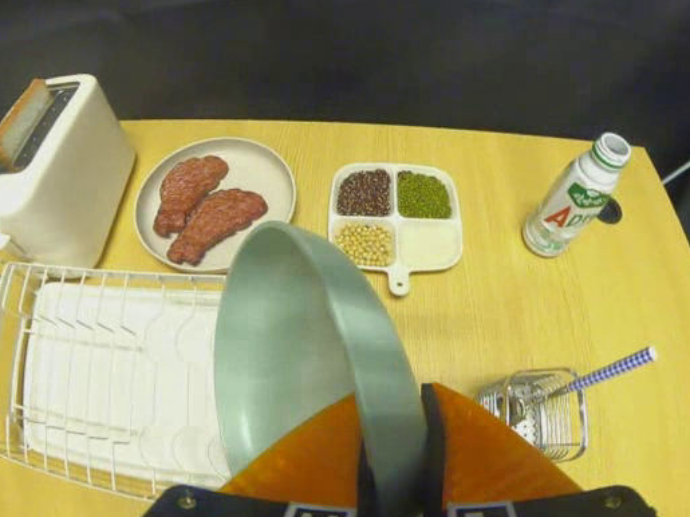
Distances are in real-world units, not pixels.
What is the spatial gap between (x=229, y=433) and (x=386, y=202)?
14.45 inches

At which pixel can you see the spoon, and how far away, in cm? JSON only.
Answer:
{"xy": [606, 373], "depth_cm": 29.8}

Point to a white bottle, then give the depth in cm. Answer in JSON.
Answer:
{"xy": [575, 197], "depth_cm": 40.1}

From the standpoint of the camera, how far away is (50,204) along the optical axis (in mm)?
375

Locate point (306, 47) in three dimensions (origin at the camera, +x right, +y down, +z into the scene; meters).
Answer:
(-0.070, -0.362, 0.593)

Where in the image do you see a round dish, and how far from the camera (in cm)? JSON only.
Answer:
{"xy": [257, 174], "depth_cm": 55.8}

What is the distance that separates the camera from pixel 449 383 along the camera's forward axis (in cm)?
42.8

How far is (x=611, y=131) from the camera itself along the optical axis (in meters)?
0.719

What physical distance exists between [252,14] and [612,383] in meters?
0.734

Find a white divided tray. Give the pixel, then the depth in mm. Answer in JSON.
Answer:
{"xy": [432, 248], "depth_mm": 499}

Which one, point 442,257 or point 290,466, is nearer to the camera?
point 290,466

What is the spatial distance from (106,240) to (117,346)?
0.544 ft

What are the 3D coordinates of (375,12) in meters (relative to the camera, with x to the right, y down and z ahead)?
(0.032, -0.401, 0.536)

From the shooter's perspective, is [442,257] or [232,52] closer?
[442,257]

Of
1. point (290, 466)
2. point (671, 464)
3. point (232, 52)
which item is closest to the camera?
point (290, 466)

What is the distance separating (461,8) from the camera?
0.520m

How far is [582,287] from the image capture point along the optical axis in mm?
487

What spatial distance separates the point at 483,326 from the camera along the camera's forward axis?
0.462 metres

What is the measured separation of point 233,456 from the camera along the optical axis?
0.246 m

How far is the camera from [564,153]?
61.9 centimetres

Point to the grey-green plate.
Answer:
(304, 348)

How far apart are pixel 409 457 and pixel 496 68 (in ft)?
2.275
